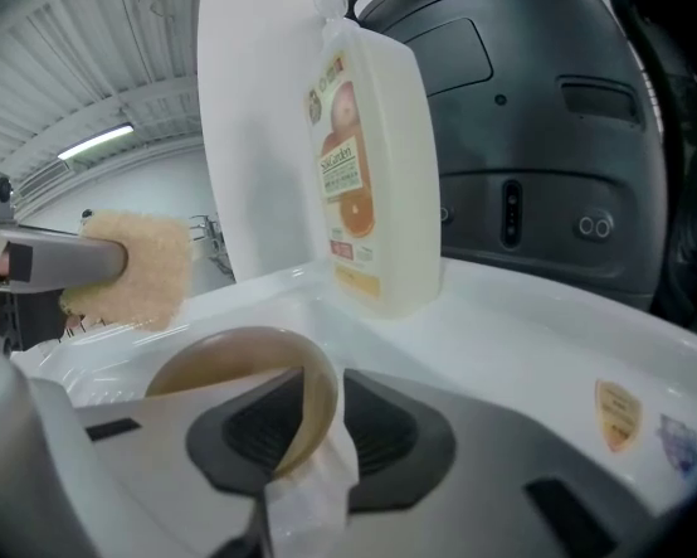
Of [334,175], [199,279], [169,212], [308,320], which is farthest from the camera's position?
[169,212]

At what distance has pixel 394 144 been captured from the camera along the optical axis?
0.343 ft

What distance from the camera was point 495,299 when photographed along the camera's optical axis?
13.3 centimetres

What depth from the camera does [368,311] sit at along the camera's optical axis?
6.39 inches

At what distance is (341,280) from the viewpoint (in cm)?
18.6

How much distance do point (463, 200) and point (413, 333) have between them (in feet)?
0.774

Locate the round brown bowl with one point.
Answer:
[233,362]

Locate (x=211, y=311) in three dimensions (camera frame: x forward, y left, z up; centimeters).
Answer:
(17.5, 14.8, -3.6)

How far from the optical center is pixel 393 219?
0.392 feet

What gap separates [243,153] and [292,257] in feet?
0.550

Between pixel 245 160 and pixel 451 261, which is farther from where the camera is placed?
pixel 245 160

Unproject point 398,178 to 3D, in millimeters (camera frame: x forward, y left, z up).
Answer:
(113, -33, 64)

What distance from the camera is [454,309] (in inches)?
5.71

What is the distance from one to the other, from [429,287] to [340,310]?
0.084m

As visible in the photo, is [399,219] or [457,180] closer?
[399,219]

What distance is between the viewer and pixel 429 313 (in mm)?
152

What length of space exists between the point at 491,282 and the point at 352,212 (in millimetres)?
130

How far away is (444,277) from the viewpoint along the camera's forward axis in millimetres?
175
